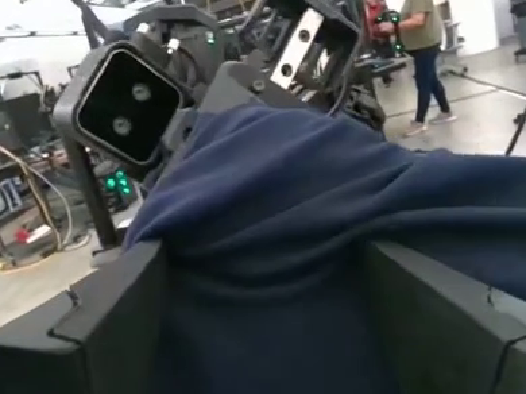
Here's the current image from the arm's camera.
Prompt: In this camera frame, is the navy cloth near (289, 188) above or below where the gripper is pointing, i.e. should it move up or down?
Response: up

